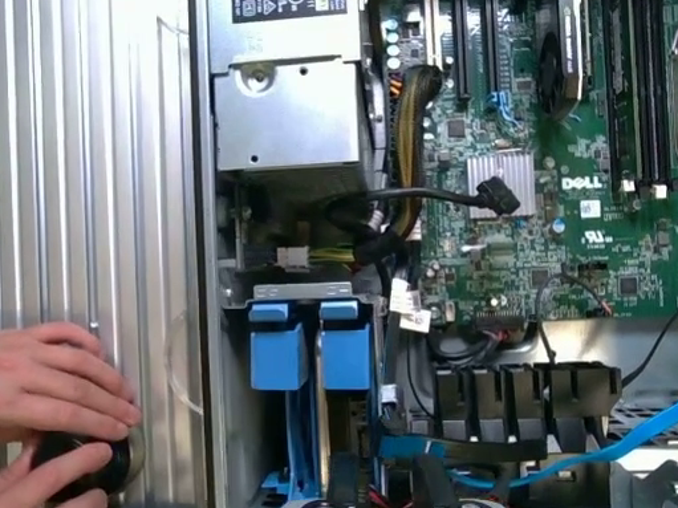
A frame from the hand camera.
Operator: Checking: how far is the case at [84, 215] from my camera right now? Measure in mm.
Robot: 428 millimetres, roughly.
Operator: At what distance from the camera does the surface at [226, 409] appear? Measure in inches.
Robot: It's about 9.1 inches away.
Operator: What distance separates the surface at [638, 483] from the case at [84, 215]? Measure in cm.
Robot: About 42.7 centimetres.
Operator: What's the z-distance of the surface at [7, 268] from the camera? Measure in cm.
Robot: Roughly 43.1 centimetres.
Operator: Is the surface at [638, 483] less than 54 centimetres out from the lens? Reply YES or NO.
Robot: YES
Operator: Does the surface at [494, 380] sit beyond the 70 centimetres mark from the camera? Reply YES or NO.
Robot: NO
